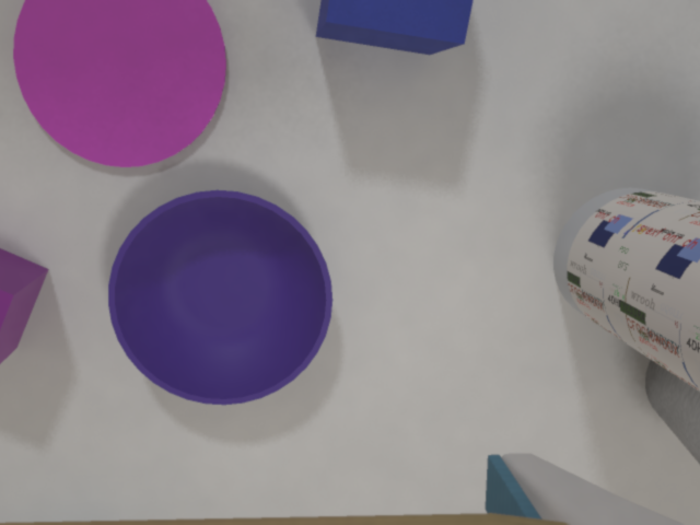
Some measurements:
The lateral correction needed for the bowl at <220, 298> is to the left.
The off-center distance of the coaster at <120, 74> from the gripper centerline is six centimetres to the left.
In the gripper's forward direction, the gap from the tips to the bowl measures nineteen centimetres.
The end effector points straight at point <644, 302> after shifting fourteen centimetres to the right and one centimetre up.
